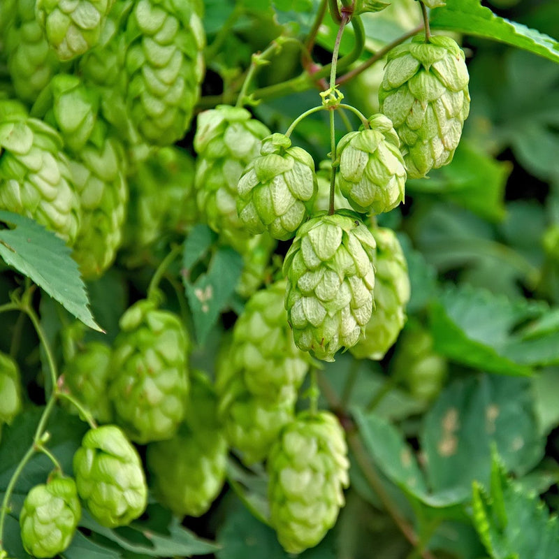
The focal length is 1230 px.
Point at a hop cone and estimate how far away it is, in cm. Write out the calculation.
Location: (329, 283)
Edge pixels: (322, 358), (337, 213)
Size in pixels = sqrt((337 - 322)^2 + (358 - 213)^2) = 146 px
Physical size: about 3.6 cm
Distance from the camera = focal length * physical size / size in pixels = 1230 * 3.6 / 146 = 30.3 cm
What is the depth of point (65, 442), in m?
0.36
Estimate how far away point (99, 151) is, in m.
0.36
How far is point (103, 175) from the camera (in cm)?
36.0
